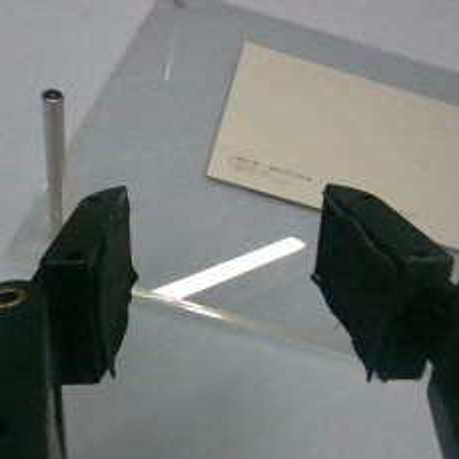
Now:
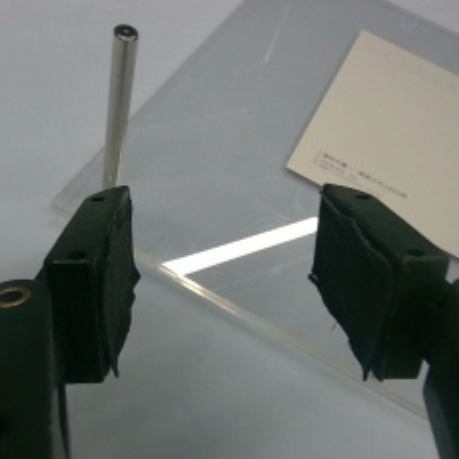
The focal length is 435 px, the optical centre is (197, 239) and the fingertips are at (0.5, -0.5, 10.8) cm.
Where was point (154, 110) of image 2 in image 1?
[83, 146]
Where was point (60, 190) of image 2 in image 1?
[16, 231]
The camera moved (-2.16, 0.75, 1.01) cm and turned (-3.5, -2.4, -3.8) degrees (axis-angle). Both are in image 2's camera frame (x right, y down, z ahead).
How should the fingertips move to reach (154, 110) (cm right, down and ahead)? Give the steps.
Same point in image 1: (83, 146)
Lens distortion: small
Corrected for the turn = (83, 146) rotated by (3.5, 2.4, 3.8) degrees = (108, 112)
Shift in x = 108 - 154 = -46 px
Pixels from centre = 108 - 197 = -89 px
Depth = (focal length * move right - pixels from centre * move ahead) / shift = (435 * (-2.16) - (-89) * 1.01) / (-46) = (-939.6 - (-89.89)) / (-46) = -849.71 / (-46) = 18.5 cm
Right of the camera = (x - centre x) * depth / focal length = (154 - 197) * 18.5 / 435 = -1.8 cm
Down from the camera = (y - centre y) * depth / focal length = (110 - 239) * 18.5 / 435 = -5.5 cm
Offset = (right, down, depth) - fingertips = (-1.8, -5.5, 18.5) - (0.5, -0.5, 10.8) = (-2.3, -5.0, 7.7) cm
Between the fingers? no
